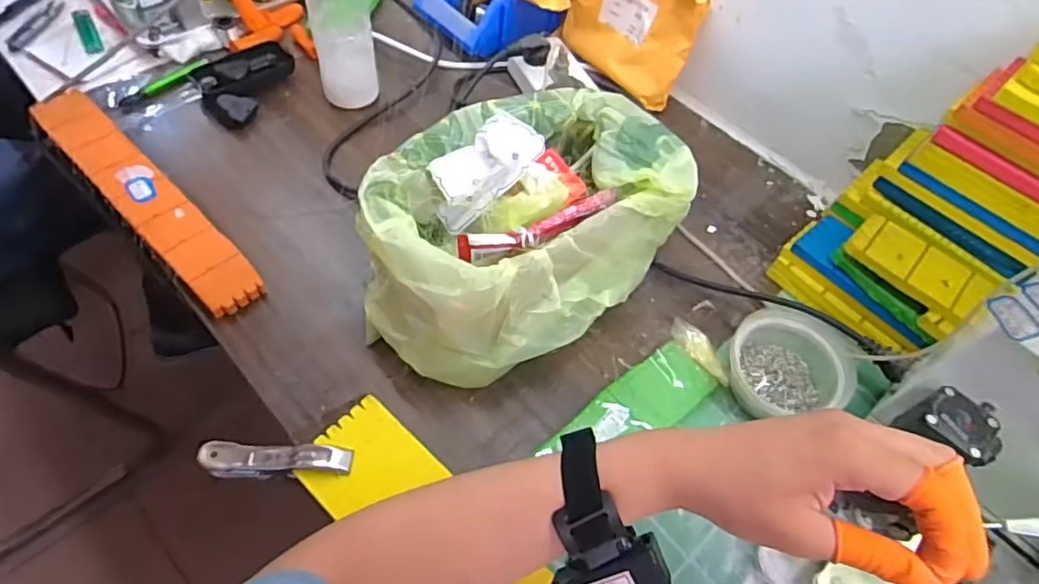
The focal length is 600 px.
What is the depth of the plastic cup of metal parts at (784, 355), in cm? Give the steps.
Edge pixels: (728, 362), (856, 362)
Real span ≈ 11.0 cm
Apparent span = 856 - 728 = 128 px
Depth = focal length × real span / apparent span = 600 × 11.0 / 128 = 51.6 cm
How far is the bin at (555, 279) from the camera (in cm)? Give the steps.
Edge pixels: (358, 194), (697, 194)
Real span ≈ 30.0 cm
Apparent span = 697 - 358 = 339 px
Depth = focal length × real span / apparent span = 600 × 30.0 / 339 = 53.1 cm
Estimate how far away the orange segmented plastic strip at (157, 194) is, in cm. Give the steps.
Edge pixels: (52, 98), (247, 305)
Real span ≈ 27.8 cm
Apparent span = √((247 - 52)² + (305 - 98)²) = 284 px
Depth = focal length × real span / apparent span = 600 × 27.8 / 284 = 58.7 cm
